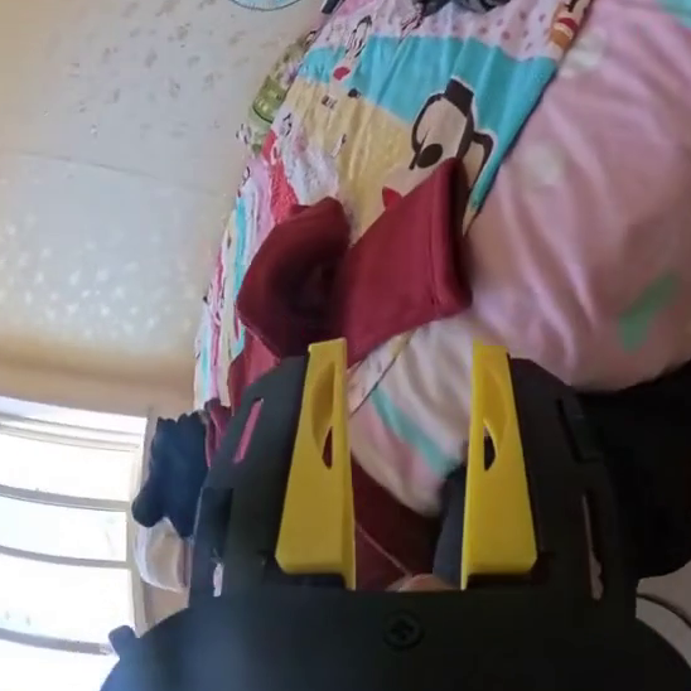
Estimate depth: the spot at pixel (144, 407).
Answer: 2263 millimeters
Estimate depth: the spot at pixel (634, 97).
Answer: 123 millimeters
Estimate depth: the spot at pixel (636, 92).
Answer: 122 millimeters
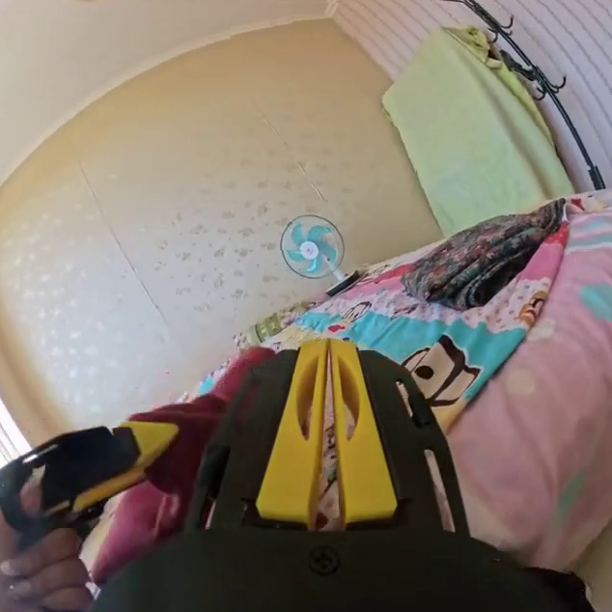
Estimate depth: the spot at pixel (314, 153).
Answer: 1988 millimeters
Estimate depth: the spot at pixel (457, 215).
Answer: 1930 millimeters
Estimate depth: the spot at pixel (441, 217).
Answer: 2098 millimeters
